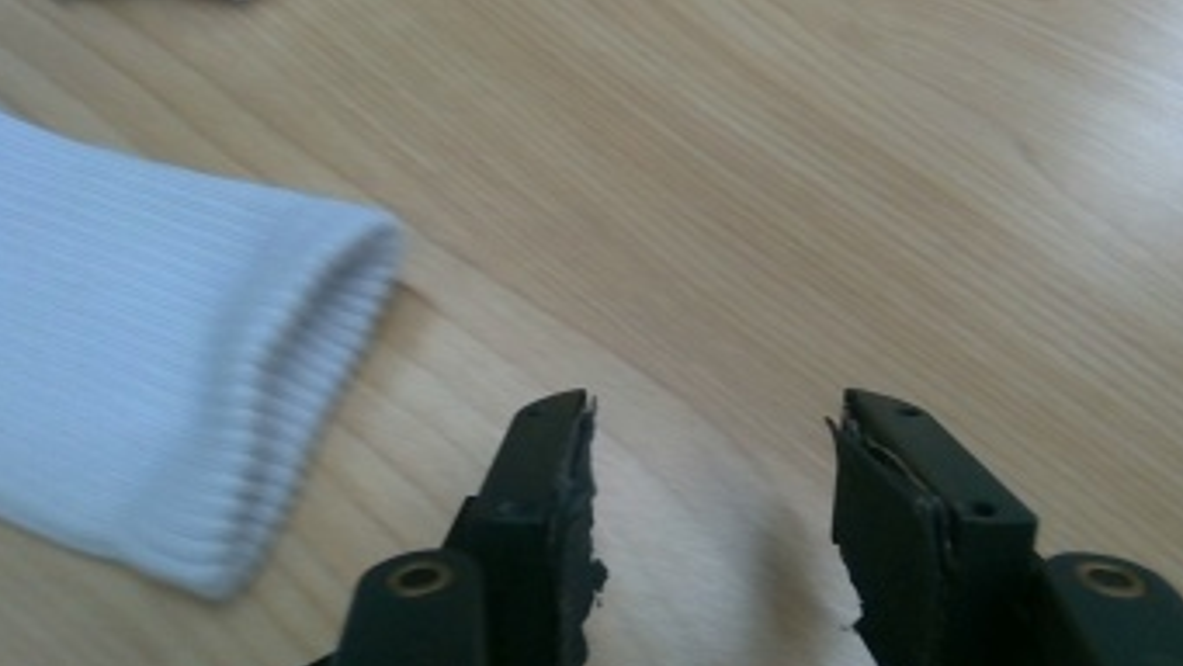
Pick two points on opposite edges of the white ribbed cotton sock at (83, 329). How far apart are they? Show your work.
Actual size: about 7.0 cm
Edge pixels: (8, 518), (151, 164)
Size in pixels = sqrt((151 - 8)^2 + (518 - 164)^2) = 382 px
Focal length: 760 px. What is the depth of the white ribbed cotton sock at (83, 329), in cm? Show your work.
Distance = focal length * actual size / size in pixels = 760 * 7.0 / 382 = 13.9 cm
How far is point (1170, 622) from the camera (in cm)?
6.2
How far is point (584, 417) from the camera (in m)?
0.10
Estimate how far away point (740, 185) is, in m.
0.16
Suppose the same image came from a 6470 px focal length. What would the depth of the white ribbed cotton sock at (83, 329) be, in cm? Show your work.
Distance = focal length * actual size / size in pixels = 6470 * 7.0 / 382 = 118.6 cm
